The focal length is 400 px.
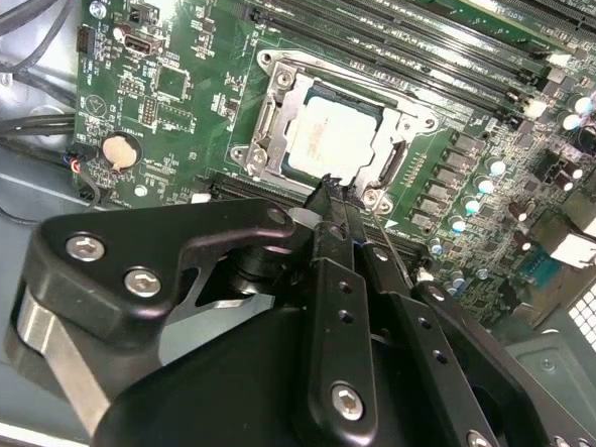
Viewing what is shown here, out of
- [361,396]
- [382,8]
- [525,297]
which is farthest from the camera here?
[525,297]

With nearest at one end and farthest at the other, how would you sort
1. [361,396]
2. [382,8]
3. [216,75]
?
[361,396] → [382,8] → [216,75]

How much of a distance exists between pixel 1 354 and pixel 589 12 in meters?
0.297

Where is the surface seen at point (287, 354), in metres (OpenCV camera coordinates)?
(-0.002, 0.025, 0.075)

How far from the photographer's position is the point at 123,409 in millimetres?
54

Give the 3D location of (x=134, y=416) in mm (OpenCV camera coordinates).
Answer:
(-22, 26, 53)

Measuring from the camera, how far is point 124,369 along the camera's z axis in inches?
2.57

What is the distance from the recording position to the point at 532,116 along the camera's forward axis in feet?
0.636

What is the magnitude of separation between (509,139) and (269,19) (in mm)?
143

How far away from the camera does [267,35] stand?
0.202m

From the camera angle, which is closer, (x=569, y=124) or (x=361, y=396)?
(x=361, y=396)

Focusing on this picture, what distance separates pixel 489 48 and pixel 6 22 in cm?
21.3

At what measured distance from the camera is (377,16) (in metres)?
0.191

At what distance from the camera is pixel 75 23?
220mm

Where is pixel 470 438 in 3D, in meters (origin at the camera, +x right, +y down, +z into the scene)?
(0.029, 0.036, 0.065)

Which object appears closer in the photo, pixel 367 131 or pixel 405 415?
pixel 405 415

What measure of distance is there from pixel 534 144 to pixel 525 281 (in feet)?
0.303

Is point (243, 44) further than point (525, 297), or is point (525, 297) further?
point (525, 297)

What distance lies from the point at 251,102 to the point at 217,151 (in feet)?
0.120

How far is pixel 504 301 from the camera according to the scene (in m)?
0.261

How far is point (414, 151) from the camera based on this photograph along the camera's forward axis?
0.226 m

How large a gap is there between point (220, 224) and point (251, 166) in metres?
0.144

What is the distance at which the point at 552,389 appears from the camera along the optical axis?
200mm
